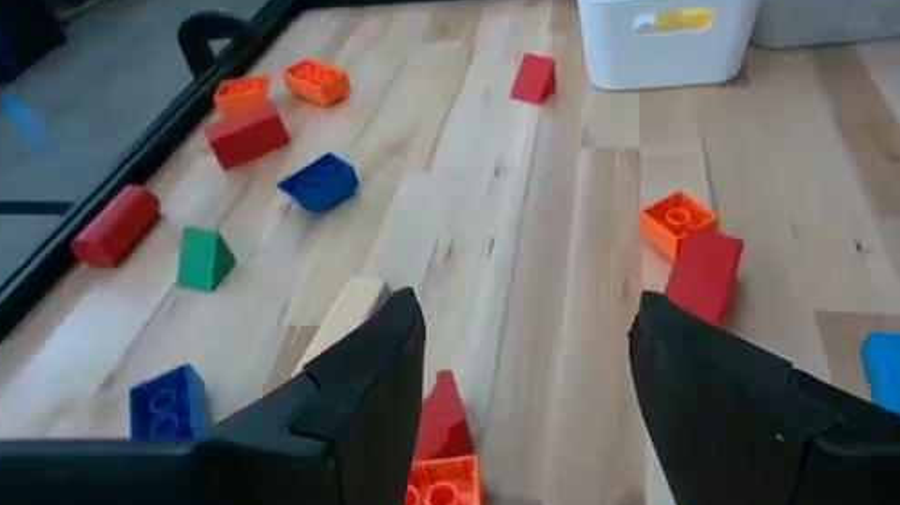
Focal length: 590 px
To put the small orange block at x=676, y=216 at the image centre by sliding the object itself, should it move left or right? Left
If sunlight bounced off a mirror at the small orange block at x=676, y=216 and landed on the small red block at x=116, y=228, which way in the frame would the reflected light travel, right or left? Left
